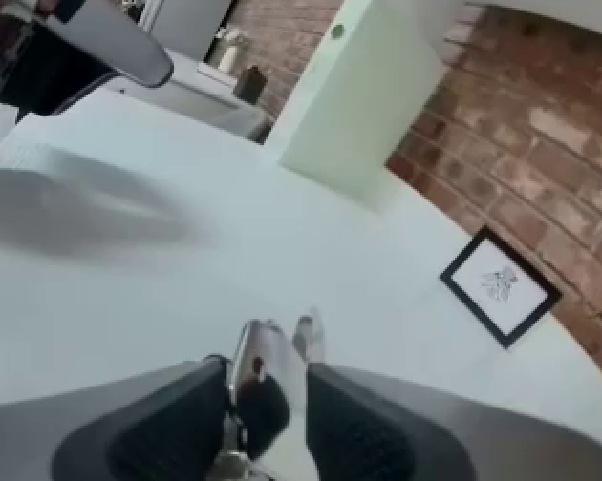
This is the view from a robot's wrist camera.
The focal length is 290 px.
depth of the point at column 333, row 230
Give it in centimeters. A rough figure will do. Answer in JSON. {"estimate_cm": 37}
Estimate the distance between the camera and the point at column 138, row 333. Give it in centimeters. A rough figure will do. Answer in JSON. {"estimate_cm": 13}
If you stretched a string from the point at column 302, row 264 straight to the point at column 138, row 333, how long would it be, in centimeters? A rough figure will do. Answer in JSON. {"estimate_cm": 17}
